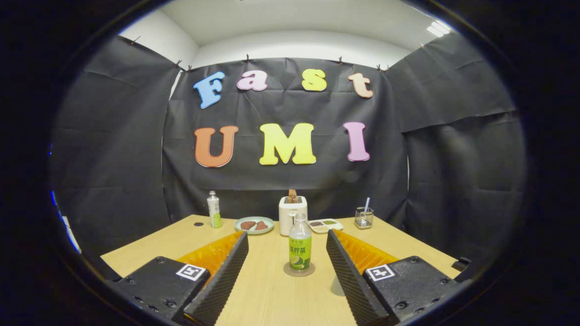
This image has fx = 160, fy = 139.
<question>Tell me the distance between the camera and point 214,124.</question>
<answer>Somewhere near 976mm.</answer>
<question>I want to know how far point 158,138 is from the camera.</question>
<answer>828mm, roughly.</answer>
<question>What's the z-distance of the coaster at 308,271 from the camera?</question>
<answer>Depth: 359mm.</answer>
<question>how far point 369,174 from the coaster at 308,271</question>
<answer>Looks like 824mm.</answer>
